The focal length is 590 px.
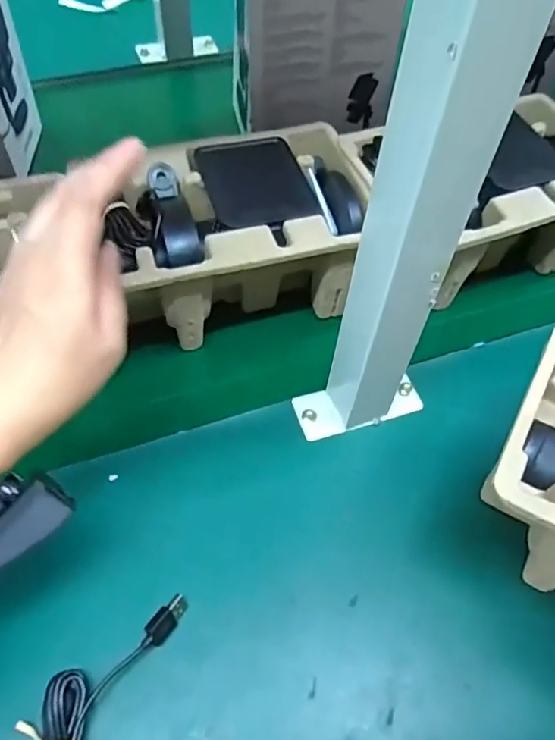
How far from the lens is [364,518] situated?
0.415m

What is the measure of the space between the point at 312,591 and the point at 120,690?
0.131 metres

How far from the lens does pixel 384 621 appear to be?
37.8 centimetres

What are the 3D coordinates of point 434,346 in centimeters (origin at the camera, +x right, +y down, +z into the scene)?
(15.4, -2.3, 57.4)

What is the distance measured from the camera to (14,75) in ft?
1.894

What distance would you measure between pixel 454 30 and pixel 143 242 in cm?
26.8

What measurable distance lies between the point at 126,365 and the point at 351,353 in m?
0.192

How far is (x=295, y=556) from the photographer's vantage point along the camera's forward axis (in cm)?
40.0

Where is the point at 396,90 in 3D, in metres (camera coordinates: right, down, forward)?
(0.053, -0.123, 0.258)

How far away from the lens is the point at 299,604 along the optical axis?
38.3cm

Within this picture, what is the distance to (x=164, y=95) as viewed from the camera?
0.747 metres

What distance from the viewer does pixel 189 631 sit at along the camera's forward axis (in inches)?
14.77

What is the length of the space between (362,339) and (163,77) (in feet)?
1.783

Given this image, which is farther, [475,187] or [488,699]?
[488,699]

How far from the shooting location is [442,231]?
0.299 m

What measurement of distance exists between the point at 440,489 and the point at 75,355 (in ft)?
0.917

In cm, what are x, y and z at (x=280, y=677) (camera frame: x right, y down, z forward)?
(0.2, 18.9, 36.0)

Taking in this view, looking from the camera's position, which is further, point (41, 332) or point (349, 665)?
point (349, 665)

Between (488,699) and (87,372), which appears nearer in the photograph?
(87,372)

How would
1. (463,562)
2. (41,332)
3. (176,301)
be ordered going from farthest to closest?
(176,301) → (463,562) → (41,332)

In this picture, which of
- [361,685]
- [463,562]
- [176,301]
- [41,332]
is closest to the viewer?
[41,332]

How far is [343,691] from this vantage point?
1.166ft

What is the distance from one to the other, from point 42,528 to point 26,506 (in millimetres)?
15
